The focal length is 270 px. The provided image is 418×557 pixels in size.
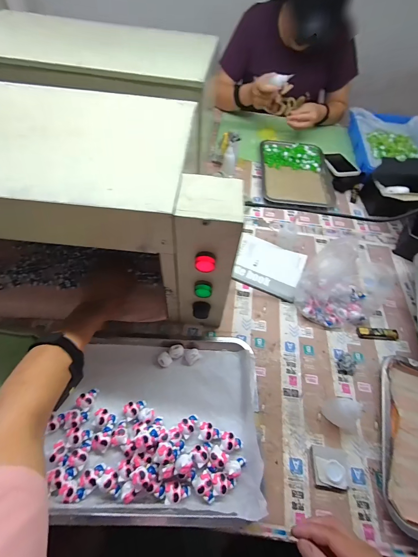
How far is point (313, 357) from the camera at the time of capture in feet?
1.64

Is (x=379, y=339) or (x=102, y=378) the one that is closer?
(x=102, y=378)

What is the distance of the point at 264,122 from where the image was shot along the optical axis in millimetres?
998

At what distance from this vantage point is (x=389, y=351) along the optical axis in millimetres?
513

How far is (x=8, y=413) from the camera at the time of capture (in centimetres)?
26.8

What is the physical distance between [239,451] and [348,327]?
1.027 ft

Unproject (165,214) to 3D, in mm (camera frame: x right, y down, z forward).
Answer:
(-49, -73, 302)

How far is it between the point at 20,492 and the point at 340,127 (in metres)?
1.17

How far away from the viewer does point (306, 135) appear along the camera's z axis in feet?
3.44

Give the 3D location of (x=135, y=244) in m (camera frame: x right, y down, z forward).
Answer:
(-0.095, -0.044, 0.345)

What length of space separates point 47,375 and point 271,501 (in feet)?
1.15

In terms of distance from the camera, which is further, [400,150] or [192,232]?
[400,150]

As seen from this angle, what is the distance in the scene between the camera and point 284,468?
400 millimetres

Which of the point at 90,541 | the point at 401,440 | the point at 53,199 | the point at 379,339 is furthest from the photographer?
the point at 90,541

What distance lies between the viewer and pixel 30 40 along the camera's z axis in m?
0.58

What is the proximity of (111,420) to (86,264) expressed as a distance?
311mm

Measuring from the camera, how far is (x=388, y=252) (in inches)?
25.10

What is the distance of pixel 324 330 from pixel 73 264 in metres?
0.53

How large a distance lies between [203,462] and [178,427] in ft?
0.19

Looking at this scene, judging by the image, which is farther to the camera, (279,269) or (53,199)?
(279,269)

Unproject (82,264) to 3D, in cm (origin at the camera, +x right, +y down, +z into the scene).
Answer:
(-26.7, -3.0, 56.3)

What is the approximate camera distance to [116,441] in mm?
391

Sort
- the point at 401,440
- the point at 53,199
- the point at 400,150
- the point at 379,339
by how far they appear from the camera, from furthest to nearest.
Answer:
the point at 400,150 > the point at 379,339 > the point at 401,440 > the point at 53,199
